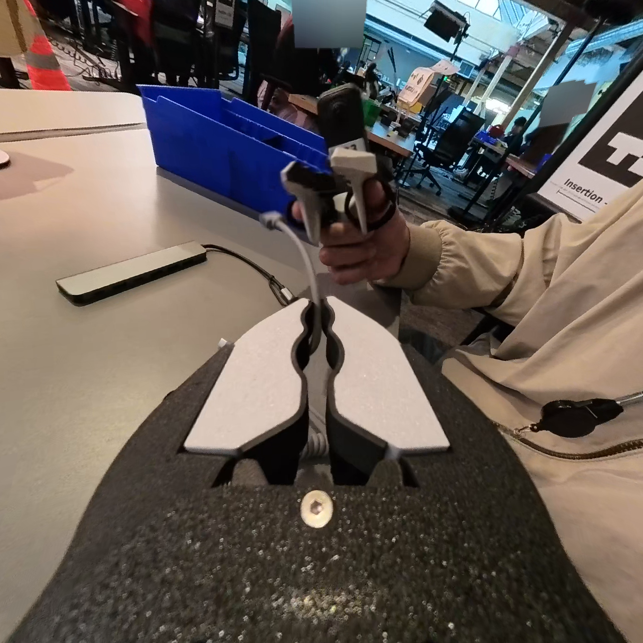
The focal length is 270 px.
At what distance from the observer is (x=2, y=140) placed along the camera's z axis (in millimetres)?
359

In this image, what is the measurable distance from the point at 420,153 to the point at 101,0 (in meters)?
4.274

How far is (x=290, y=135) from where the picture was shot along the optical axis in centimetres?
54.1

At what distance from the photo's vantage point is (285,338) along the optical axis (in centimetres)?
9.8

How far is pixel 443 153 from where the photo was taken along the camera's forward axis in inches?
151.86

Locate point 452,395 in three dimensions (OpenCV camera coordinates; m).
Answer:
(0.037, 0.021, 0.076)

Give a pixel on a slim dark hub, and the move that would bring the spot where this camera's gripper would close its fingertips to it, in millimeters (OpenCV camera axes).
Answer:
[132, 271], offset (-183, -39, 120)

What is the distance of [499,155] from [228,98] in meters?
3.526

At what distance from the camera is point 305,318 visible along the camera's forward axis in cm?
11.0

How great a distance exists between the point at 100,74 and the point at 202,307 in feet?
13.357

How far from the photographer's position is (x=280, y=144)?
1.801ft

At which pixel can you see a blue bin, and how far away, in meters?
[236,153], 0.393 meters

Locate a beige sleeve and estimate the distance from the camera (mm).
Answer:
(521, 278), 351 mm

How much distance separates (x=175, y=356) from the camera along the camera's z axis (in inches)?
8.91

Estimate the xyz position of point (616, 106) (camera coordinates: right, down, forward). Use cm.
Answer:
(49.5, -36.2, 45.4)

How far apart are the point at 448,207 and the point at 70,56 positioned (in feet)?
15.642

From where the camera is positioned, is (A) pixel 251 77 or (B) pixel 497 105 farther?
(B) pixel 497 105

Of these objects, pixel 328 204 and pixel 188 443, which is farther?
pixel 328 204

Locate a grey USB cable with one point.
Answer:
(306,257)

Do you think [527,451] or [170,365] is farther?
[527,451]

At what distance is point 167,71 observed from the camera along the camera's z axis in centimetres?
226.5
